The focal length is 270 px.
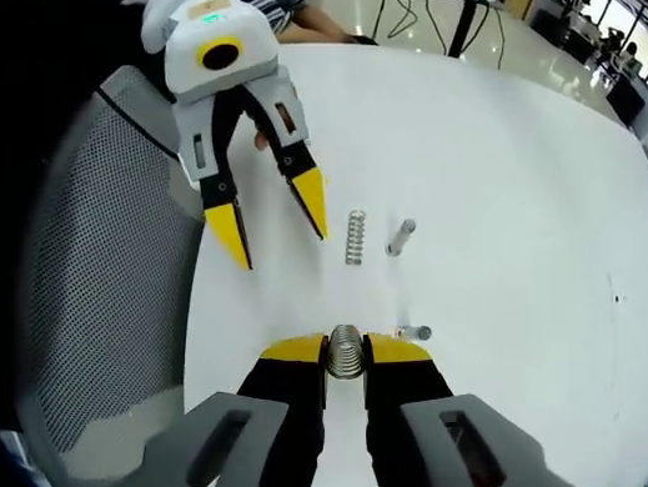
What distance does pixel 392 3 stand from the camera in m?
1.484

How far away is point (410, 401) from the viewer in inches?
2.41

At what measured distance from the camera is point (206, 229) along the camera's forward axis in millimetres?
270

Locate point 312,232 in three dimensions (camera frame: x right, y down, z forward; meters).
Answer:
(-0.011, -0.011, 0.264)

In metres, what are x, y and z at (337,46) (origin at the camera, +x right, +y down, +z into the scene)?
(0.022, -0.363, 0.392)

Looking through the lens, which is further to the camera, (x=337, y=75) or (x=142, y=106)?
(x=337, y=75)

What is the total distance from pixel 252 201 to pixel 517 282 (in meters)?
0.309

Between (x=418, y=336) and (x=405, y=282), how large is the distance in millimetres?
78

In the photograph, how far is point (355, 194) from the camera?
27.9 centimetres

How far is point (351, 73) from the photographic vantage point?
0.359 m

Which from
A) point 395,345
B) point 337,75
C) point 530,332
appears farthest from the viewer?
point 337,75

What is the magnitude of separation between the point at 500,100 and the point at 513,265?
31.2 centimetres

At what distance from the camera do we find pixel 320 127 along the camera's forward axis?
1.035 feet

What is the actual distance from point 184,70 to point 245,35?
0.040 m

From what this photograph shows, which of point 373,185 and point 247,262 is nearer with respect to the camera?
point 247,262

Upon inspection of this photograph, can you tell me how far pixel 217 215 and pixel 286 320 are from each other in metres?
0.117

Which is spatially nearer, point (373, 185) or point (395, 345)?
point (395, 345)

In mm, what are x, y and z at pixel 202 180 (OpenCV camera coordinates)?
(-82, -41, 162)

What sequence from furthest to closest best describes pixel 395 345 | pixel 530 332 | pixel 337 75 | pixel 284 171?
1. pixel 337 75
2. pixel 530 332
3. pixel 284 171
4. pixel 395 345

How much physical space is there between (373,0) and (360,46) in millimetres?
2222

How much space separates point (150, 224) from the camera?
228mm

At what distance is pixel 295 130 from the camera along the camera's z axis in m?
0.173

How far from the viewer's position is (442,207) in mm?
271
